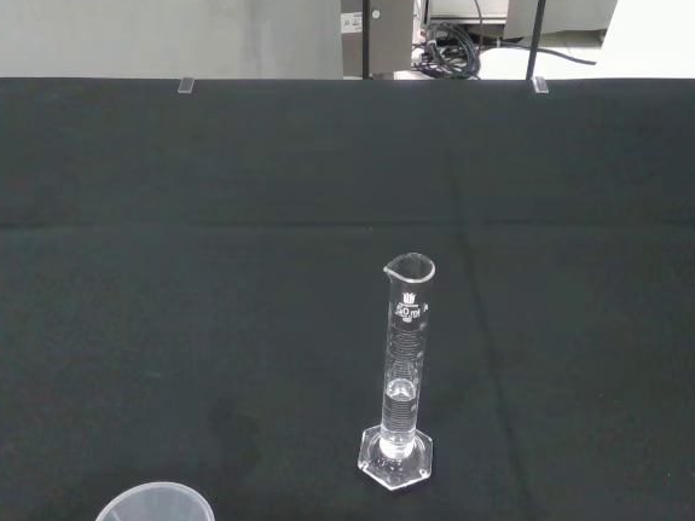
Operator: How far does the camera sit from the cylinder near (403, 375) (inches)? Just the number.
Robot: 19.8
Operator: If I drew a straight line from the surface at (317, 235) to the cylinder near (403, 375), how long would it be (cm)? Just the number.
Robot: 30.8
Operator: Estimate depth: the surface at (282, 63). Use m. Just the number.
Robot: 1.829
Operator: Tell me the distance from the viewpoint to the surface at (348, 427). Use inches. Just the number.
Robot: 23.5
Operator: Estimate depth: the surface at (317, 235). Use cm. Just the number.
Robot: 78.3
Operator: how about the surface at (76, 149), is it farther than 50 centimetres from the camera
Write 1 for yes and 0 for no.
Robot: 1
